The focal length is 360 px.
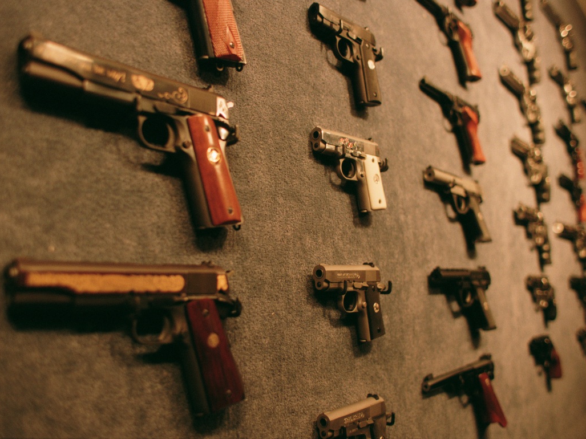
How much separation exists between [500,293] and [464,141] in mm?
1090

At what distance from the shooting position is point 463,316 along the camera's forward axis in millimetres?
2145

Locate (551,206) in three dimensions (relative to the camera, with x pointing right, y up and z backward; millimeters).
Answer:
(2546, 127, -3527)

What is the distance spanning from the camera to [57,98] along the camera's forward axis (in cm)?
87

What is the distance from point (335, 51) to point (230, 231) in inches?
40.0

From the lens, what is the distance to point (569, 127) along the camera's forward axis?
14.1 feet

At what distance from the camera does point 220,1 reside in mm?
1129

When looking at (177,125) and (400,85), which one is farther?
(400,85)

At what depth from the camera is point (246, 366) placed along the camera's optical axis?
3.57 ft

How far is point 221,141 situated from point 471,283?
1.73 meters

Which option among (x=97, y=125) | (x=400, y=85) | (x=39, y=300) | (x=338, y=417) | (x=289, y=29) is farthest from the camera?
(x=400, y=85)

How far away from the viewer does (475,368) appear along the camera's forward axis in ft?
6.64

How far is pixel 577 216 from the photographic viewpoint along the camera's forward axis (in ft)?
13.4

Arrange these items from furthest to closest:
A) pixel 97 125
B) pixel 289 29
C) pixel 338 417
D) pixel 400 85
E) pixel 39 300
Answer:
pixel 400 85
pixel 289 29
pixel 338 417
pixel 97 125
pixel 39 300

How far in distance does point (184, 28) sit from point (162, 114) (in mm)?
370

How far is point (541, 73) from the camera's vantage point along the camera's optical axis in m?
3.84

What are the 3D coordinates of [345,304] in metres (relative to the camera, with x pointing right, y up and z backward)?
(0.21, -0.34, -1.44)

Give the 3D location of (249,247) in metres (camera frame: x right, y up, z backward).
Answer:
(-0.14, -0.09, -1.17)

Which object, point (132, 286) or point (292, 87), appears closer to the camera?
point (132, 286)

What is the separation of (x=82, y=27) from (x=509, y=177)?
3.05m

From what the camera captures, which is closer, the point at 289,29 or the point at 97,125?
the point at 97,125

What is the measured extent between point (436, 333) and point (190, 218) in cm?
149

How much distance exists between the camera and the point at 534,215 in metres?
3.05
